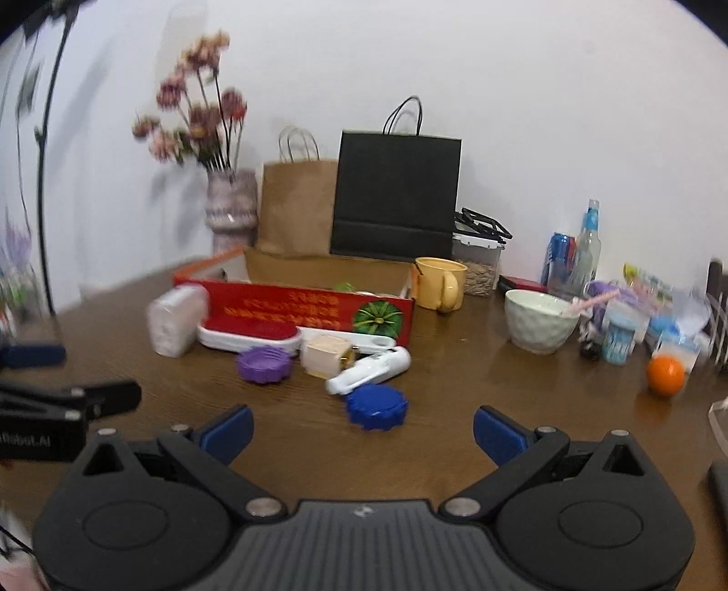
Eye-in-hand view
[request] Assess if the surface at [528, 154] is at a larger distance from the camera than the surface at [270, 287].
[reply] yes
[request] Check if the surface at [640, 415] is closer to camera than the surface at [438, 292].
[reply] yes
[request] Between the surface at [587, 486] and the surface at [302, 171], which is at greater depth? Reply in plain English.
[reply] Seen from the camera, of the surface at [587, 486] and the surface at [302, 171] the further one is the surface at [302, 171].
